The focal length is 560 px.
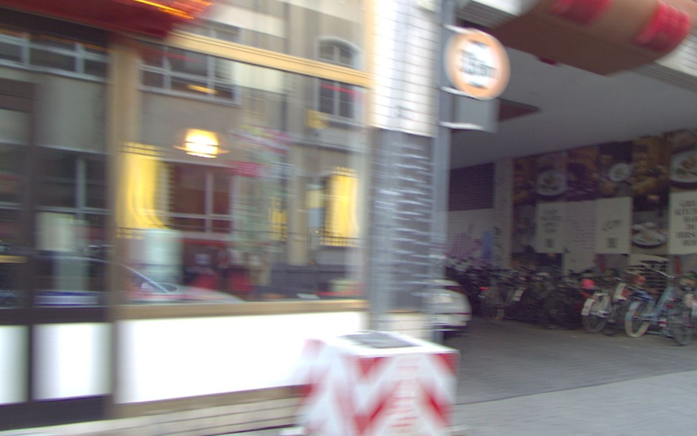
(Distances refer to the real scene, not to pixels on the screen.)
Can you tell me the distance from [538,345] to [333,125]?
5.25 metres

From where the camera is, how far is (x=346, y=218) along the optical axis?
5344 millimetres

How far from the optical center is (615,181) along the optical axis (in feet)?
41.8

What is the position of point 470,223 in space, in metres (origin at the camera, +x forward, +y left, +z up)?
(16.52, -3.54, -0.17)

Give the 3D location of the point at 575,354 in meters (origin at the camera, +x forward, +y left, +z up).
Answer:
(7.77, -3.16, -1.83)

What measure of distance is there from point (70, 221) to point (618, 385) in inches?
236

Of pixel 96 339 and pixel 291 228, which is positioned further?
pixel 291 228

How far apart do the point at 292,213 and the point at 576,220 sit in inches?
346

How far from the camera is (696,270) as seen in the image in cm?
1115

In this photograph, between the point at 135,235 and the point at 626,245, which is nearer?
the point at 135,235

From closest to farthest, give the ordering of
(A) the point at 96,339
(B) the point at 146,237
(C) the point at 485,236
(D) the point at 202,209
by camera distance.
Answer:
(A) the point at 96,339 → (B) the point at 146,237 → (D) the point at 202,209 → (C) the point at 485,236

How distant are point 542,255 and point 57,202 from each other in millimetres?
12116

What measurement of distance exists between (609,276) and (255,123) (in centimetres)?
1057

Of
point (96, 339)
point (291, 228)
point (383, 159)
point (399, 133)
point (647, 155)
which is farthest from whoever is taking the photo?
point (647, 155)

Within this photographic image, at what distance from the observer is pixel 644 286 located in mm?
10395

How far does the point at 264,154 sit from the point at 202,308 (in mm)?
1268

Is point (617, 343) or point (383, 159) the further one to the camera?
point (617, 343)

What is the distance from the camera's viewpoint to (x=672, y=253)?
11.6 m

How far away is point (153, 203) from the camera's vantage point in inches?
174

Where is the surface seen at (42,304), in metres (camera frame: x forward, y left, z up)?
(3.55, 1.97, -0.53)

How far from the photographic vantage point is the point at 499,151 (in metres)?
15.1

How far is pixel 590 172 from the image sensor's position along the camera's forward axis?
523 inches

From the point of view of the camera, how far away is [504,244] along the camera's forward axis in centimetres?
1522
